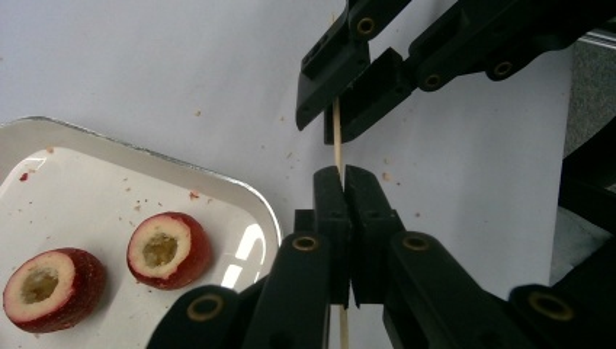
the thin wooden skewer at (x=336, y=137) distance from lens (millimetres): 130
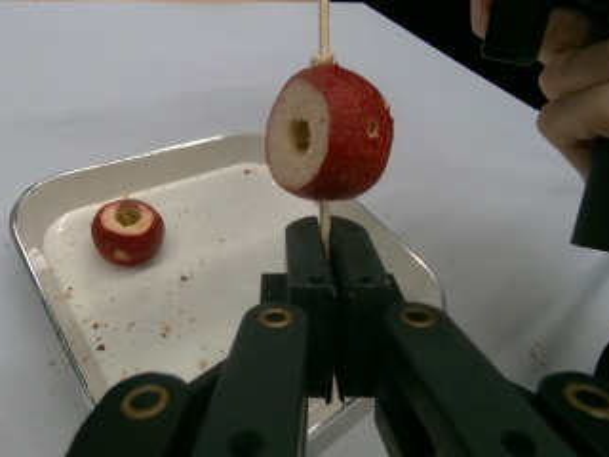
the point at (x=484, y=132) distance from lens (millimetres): 374
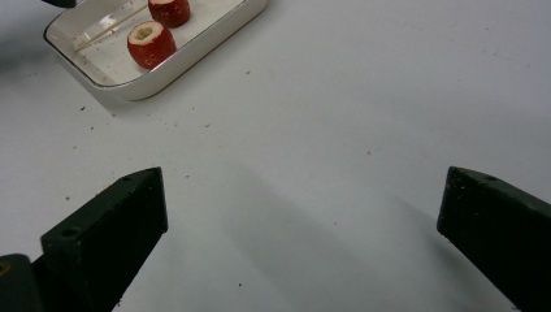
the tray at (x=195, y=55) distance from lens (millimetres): 182
